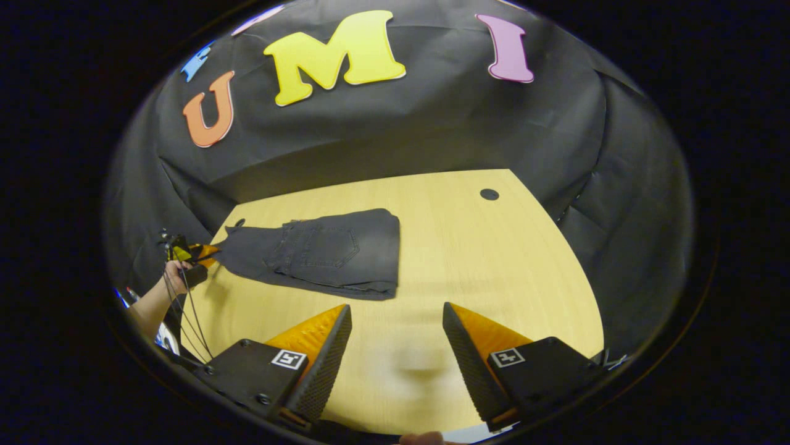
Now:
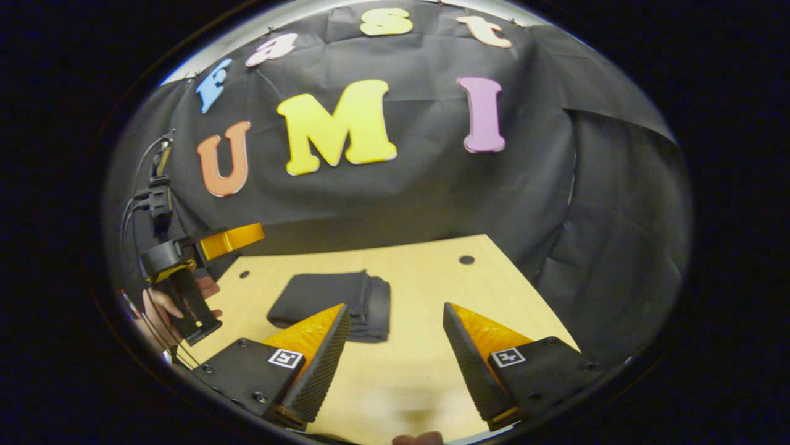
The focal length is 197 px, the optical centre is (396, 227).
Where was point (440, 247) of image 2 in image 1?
[459, 179]
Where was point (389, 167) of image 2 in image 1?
[397, 86]
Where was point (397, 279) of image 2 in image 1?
[408, 214]
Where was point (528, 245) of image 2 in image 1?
[556, 186]
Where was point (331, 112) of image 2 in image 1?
[325, 41]
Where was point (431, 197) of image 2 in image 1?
[448, 121]
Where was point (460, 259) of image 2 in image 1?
[482, 193]
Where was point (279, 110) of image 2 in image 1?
[265, 51]
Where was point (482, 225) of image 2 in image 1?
[507, 158]
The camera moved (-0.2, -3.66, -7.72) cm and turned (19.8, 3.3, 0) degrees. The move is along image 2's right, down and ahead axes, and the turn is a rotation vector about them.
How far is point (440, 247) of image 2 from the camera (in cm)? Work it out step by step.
Same point in image 1: (459, 179)
Lens distortion: too large to triangulate
Depth by eye ≈ 60.1 cm
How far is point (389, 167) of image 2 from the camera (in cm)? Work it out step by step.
Same point in image 1: (397, 86)
Lens distortion: too large to triangulate
Depth by eye ≈ 49.7 cm
